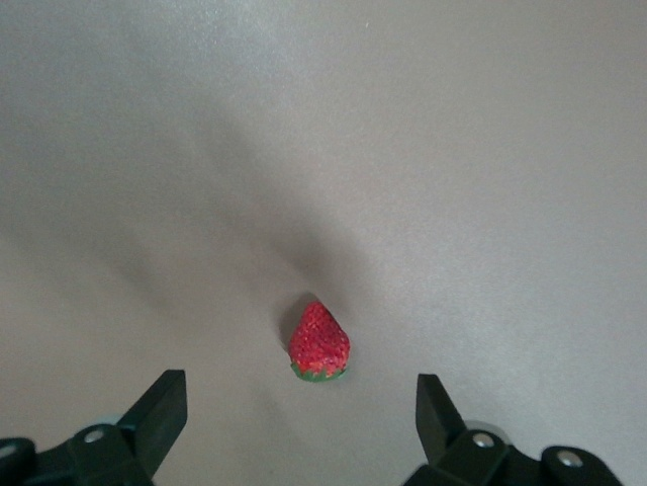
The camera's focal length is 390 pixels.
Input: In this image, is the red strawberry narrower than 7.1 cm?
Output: Yes.
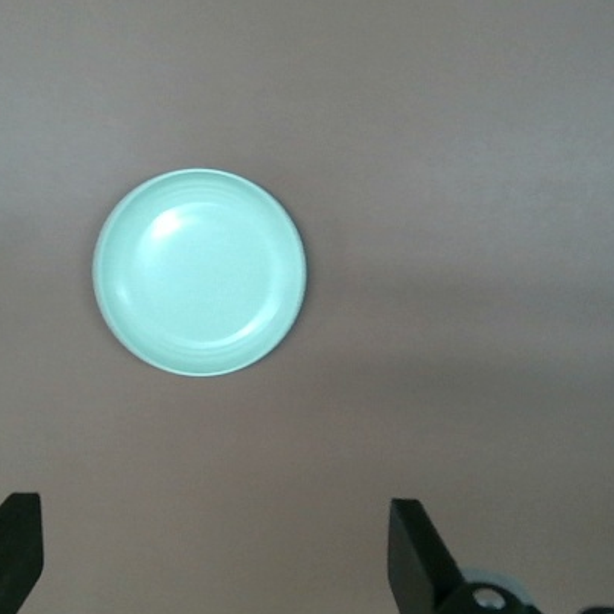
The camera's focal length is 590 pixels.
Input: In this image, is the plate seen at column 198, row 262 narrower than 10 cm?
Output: No.
